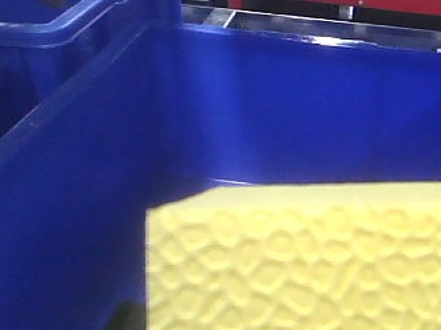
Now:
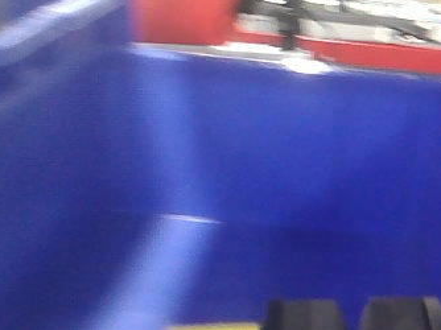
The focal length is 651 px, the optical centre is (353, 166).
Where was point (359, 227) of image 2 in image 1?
hidden
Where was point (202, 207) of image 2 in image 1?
[251, 170]
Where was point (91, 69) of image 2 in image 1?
[143, 42]
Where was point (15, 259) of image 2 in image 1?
[84, 223]
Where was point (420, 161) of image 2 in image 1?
out of view
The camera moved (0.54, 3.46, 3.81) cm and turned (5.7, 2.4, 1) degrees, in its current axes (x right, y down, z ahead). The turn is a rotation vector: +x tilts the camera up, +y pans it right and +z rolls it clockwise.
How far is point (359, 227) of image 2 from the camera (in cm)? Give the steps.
Same point in image 1: hidden, so can't triangulate
Depth ≈ 64.8 cm
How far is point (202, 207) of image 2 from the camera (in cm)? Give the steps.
Same point in image 1: (251, 170)
Lens distortion: small
Corrected for the turn = (251, 170) rotated by (-5.7, -2.4, -1) degrees = (223, 237)
Shift in y = 237 − 207 = 30 px
Pixels from centre = 237 − 166 = 71 px
Depth = (focal length × move down − pixels from centre × move ahead) ÷ shift = (651 × 3.46 − 71 × 3.81) ÷ 30 = (2252.46 − 270.51) ÷ 30 = 1981.95 ÷ 30 = 66.1 cm
